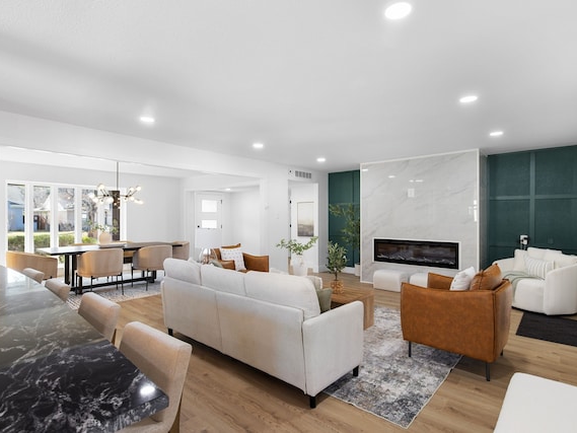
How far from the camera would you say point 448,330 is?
293 centimetres

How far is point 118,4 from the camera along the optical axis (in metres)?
1.84

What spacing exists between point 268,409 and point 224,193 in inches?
354

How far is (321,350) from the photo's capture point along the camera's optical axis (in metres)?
2.42

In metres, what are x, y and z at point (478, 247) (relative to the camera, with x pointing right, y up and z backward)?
(3.21, -0.53, -5.64)

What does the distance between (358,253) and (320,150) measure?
3.32m

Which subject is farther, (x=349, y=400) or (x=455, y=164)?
(x=455, y=164)

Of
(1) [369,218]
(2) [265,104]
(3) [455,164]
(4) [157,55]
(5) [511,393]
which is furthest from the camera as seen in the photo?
(1) [369,218]

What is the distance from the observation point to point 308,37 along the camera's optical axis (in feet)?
7.15

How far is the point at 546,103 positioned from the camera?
11.5 ft

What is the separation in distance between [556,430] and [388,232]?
5.49m

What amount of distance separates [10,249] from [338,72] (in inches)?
311

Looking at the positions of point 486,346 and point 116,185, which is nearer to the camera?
point 486,346

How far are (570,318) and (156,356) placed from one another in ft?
18.1

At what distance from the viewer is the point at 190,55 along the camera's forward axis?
243 cm

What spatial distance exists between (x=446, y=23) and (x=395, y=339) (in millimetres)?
3080

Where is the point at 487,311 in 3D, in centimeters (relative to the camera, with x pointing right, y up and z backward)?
(163, -78, -273)

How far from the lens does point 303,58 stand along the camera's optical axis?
97.5 inches

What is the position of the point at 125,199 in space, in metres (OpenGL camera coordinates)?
(-3.50, 0.37, -7.13)

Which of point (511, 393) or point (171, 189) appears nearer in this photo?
point (511, 393)

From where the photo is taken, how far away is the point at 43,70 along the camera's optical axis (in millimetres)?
2663

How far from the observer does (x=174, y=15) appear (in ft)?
6.39

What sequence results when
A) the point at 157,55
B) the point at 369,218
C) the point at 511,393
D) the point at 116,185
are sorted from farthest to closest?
the point at 116,185
the point at 369,218
the point at 157,55
the point at 511,393
